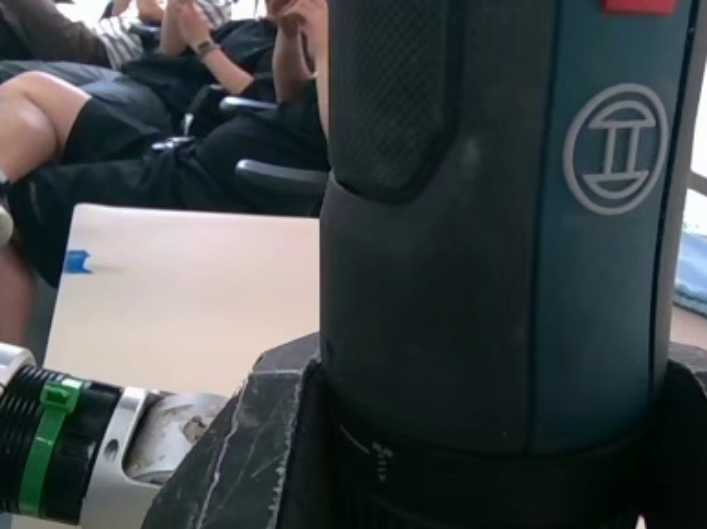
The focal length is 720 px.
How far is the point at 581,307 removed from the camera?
65 millimetres

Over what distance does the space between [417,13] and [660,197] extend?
2.7 cm

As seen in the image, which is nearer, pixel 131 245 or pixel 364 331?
pixel 364 331

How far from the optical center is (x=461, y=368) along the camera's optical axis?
68 mm

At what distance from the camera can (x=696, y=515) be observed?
0.07 metres

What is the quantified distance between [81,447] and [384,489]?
255mm

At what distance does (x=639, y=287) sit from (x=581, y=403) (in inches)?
0.50

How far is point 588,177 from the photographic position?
2.42 inches

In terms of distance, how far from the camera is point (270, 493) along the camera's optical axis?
0.06 metres

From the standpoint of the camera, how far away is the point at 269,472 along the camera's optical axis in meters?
0.07

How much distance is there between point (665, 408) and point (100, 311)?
510 mm

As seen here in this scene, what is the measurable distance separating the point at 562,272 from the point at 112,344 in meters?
0.47

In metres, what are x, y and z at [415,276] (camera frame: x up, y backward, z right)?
(-0.001, -0.068, 0.006)

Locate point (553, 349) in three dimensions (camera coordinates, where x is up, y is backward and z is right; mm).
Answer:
(-8, -66, 19)

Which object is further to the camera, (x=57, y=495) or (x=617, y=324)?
(x=57, y=495)

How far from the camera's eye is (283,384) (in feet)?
0.26

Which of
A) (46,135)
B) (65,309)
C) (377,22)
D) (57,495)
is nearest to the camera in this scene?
(377,22)

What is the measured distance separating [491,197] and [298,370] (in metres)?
0.03

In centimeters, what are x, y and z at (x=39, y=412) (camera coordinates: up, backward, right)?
(-5.9, -30.4, -12.5)

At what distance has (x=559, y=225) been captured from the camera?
62 mm

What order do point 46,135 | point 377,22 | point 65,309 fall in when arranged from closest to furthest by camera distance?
point 377,22
point 65,309
point 46,135

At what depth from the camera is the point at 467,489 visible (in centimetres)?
7.2

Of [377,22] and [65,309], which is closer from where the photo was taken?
[377,22]
